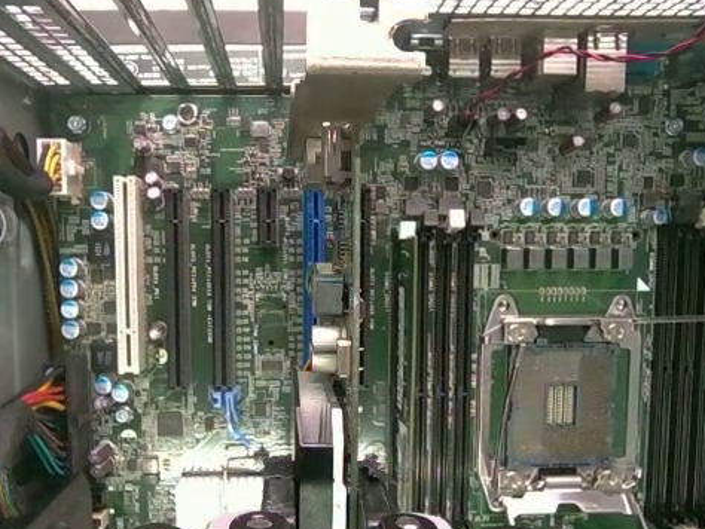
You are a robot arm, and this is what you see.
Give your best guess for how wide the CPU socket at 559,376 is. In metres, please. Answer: approx. 0.077 m
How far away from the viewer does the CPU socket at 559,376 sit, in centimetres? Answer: approx. 27.1 cm
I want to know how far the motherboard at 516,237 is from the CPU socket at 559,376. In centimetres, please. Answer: approx. 6.8 cm
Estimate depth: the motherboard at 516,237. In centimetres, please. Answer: approx. 26.7 cm
